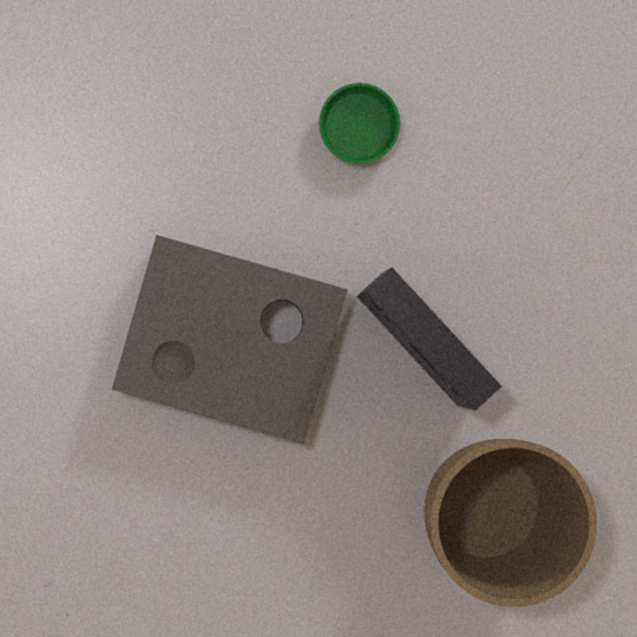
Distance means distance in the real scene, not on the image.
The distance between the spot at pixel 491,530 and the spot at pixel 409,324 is 159 mm.
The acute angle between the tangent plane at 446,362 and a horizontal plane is 0°.
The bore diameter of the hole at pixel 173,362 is 28 mm.
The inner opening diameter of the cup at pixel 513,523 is 89 mm.
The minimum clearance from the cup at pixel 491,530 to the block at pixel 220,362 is 84 mm.
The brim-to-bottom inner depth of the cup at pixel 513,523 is 91 mm.
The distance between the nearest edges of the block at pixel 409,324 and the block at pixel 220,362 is 9 mm.
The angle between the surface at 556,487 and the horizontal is 83°.
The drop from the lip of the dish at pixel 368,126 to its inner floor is 9 mm.
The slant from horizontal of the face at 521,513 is 0°.
